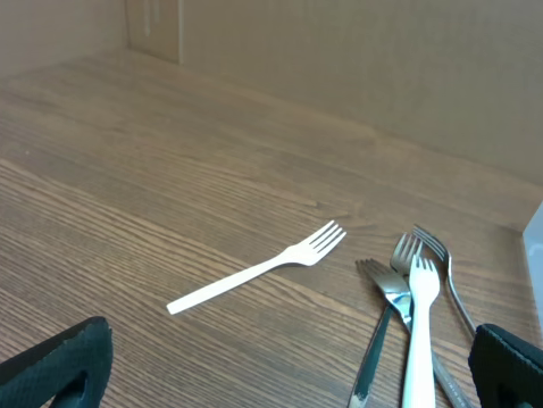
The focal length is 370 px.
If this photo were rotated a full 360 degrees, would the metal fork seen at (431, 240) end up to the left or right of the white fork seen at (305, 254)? right
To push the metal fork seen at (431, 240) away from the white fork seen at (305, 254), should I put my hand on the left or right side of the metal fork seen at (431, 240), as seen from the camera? left
